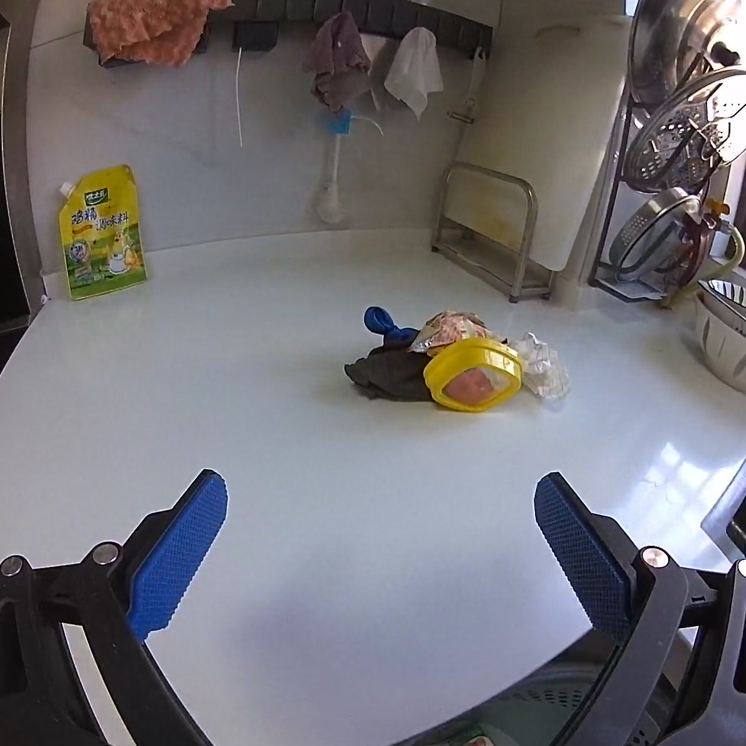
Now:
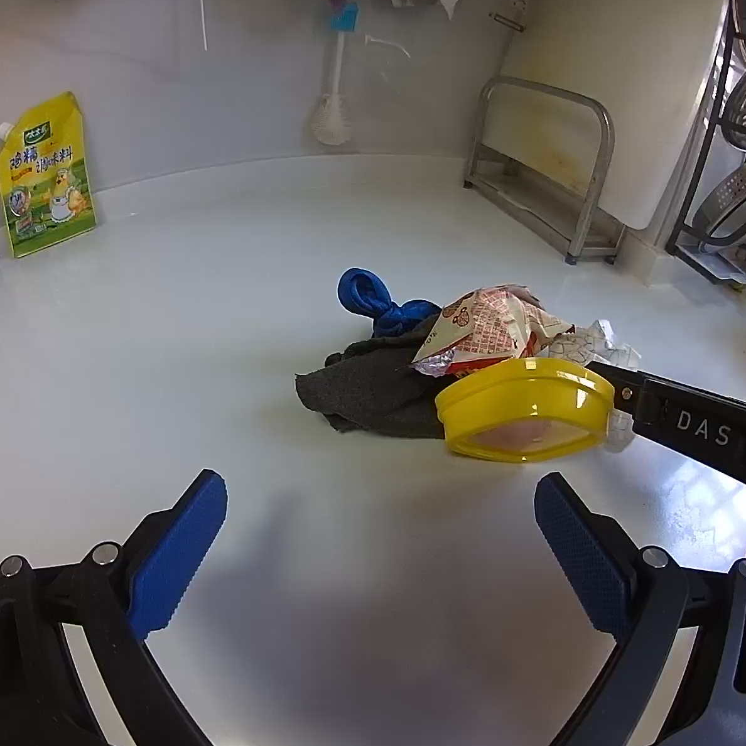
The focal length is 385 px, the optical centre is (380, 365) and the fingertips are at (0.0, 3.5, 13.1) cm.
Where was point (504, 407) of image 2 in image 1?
[462, 365]
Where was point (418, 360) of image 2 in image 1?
[413, 345]
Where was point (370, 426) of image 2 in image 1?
[391, 390]
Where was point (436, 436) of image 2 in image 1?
[426, 398]
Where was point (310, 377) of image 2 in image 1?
[353, 365]
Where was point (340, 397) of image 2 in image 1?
[372, 372]
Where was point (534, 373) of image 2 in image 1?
[484, 345]
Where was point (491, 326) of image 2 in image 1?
[451, 330]
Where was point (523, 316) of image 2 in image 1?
[473, 331]
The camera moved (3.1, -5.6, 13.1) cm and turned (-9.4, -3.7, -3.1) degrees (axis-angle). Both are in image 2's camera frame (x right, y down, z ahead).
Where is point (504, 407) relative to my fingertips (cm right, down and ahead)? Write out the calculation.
In image 1: (462, 365)
Lens distortion: small
Without the rotation = (462, 365) rotated by (9.4, 3.7, 3.1) degrees = (491, 306)
Disparity in y = 306 − 407 = -101 px
Pixels from centre = 306 − 365 = -59 px
Depth = (focal length × move down − pixels from centre × move ahead) / disparity = (385 × (-5.6) − (-59) × 13.1) / (-101) = (-2156 − (-772.9)) / (-101) = -1383.1 / (-101) = 13.7 cm
Right of the camera ≈ 4.6 cm
Down from the camera ≈ 1.6 cm
Offset = (right, down, depth) − fingertips = (4.6, 1.6, 13.7) − (0.0, 3.5, 13.1) = (4.6, -1.9, 0.6) cm
Between the fingers? maybe
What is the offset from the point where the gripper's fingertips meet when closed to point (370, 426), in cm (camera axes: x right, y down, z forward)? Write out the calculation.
In image 1: (391, 390)
Lens distortion: small
Without the rotation = (391, 390) rotated by (9.4, 3.7, 3.1) degrees = (416, 328)
Disparity in y = 328 − 426 = -98 px
Pixels from centre = 328 − 365 = -37 px
Depth = (focal length × move down − pixels from centre × move ahead) / disparity = (385 × (-5.6) − (-37) × 13.1) / (-98) = (-2156 − (-484.7)) / (-98) = -1671.3 / (-98) = 17.1 cm
Right of the camera = (x − centre x) × depth / focal length = (370 − 380) × 17.1 / 385 = -0.4 cm
Down from the camera = (y − centre y) × depth / focal length = (426 − 365) × 17.1 / 385 = 2.7 cm
Offset = (right, down, depth) − fingertips = (-0.4, 2.7, 17.1) − (0.0, 3.5, 13.1) = (-0.4, -0.8, 4.0) cm
Between the fingers? no
